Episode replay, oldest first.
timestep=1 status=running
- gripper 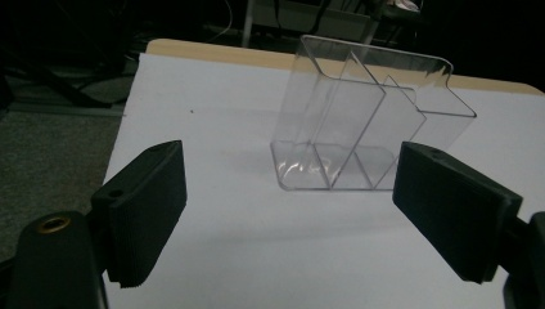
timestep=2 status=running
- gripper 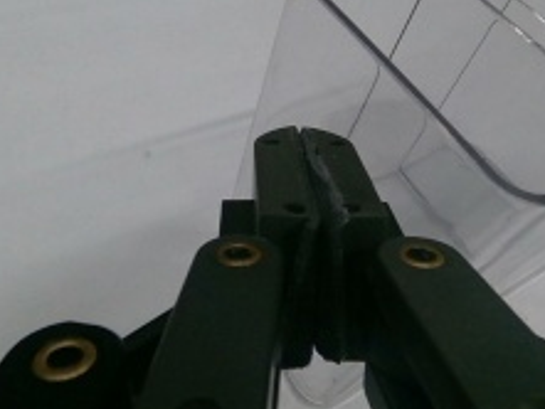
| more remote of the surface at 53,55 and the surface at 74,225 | the surface at 53,55 |
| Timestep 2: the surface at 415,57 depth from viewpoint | 14.3 centimeters |
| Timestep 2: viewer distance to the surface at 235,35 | 23.9 centimeters |
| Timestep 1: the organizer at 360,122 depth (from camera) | 20.2 centimeters |
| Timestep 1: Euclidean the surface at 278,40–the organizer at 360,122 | 192.3 centimeters |
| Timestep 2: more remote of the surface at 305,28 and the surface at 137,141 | the surface at 137,141 |
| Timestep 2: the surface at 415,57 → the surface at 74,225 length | 11.4 centimeters |
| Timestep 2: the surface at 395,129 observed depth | 8.9 centimeters |
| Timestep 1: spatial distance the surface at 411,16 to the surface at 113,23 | 154.5 centimeters |
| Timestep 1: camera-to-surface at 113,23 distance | 117.0 centimeters |
